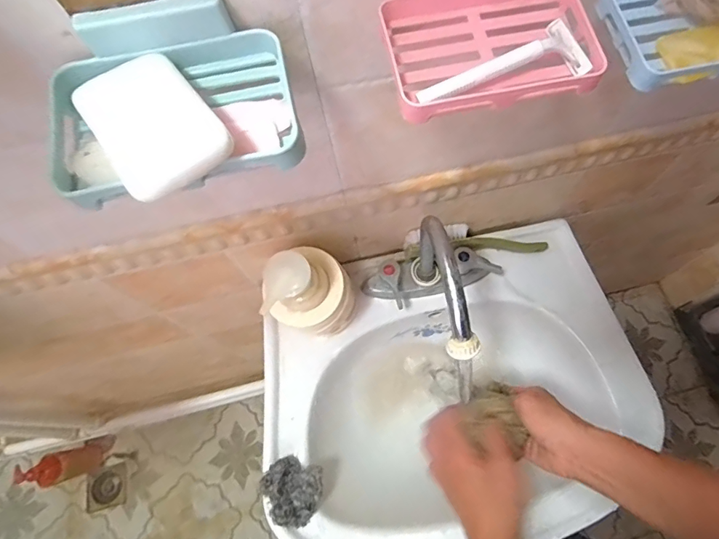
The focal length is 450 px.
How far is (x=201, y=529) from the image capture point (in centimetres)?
120.3

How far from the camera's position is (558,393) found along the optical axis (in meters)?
0.61

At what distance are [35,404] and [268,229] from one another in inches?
29.15

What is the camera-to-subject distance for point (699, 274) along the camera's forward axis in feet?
3.64

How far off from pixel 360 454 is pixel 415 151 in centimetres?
42.6

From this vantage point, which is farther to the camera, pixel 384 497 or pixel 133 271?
pixel 384 497

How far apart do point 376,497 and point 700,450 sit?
1.00 m

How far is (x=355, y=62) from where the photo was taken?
31.8 cm

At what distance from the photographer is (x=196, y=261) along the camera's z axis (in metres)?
0.55

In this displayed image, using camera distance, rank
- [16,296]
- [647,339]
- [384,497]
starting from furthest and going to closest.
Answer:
[647,339] > [384,497] > [16,296]

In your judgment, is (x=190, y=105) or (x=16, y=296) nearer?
(x=190, y=105)

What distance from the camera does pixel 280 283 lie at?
45.6 centimetres

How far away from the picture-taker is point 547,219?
634mm

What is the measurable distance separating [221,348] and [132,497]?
66.0 centimetres

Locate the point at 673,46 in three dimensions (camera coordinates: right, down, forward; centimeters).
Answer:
(20.4, -14.5, 26.6)

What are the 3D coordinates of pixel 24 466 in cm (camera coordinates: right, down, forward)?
(-79.6, 47.1, 120.6)

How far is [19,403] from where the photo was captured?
37.54 inches

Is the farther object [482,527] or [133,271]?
[133,271]

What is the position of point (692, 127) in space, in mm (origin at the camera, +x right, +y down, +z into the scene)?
(397, -169, 491)

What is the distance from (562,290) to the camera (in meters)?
0.61

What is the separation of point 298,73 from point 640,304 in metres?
1.36

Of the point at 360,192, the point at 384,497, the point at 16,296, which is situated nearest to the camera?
the point at 360,192

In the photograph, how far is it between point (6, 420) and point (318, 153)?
931mm
